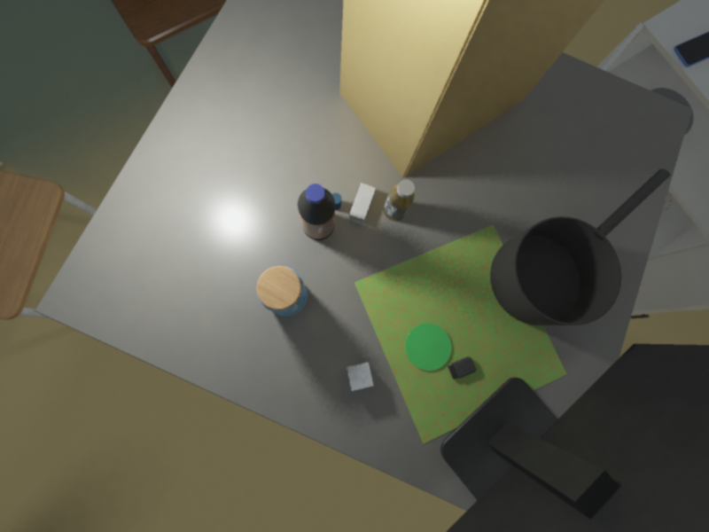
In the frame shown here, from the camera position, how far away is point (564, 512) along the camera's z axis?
1.656 ft

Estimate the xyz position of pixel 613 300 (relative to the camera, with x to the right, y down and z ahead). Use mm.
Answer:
(466, 61, 695)

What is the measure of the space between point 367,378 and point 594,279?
0.491 meters

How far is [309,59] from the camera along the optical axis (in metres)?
0.873

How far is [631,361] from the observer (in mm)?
680

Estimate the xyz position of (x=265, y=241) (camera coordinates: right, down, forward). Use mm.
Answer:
(-182, -50, 791)

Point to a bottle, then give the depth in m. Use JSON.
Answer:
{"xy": [316, 212], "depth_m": 0.654}

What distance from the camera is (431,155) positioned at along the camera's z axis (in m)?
0.810

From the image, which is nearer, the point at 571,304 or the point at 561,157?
the point at 571,304

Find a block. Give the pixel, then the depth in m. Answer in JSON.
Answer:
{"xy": [362, 203], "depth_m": 0.792}

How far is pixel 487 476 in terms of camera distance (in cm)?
72.5

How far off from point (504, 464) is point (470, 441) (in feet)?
0.252

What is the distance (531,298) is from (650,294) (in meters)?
0.775

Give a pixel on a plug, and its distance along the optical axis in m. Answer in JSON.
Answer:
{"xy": [462, 368], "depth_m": 0.756}

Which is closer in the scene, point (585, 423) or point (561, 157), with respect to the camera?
point (585, 423)

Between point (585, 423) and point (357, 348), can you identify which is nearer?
point (585, 423)

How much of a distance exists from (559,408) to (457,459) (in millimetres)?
232

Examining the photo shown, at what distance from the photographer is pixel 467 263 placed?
2.652ft

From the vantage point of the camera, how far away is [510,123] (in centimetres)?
87.6

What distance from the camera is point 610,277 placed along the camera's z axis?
727mm
